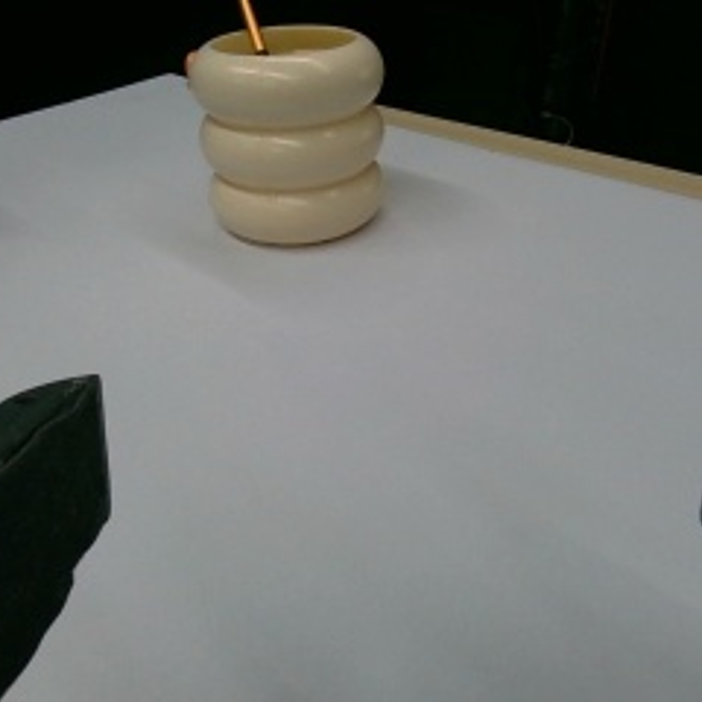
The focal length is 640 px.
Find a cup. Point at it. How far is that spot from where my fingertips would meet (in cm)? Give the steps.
Where the fingertips would meet: pixel (391, 400), depth ≈ 11.2 cm
Cup: pixel (293, 127), depth ≈ 31.0 cm
Ahead = object depth - fingertip depth = 31.0 - 11.2 = 19.8 cm
Right of the fingertips ≈ -3.1 cm
Down from the fingertips ≈ -11.9 cm
Straight-line distance = √(ahead² + right² + down²) = √(19.8² + (-3.1)² + (-11.9)²) = 23.3 cm
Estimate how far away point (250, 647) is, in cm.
17.0
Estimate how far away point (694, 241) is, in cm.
33.6
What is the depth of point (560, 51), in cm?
159.3
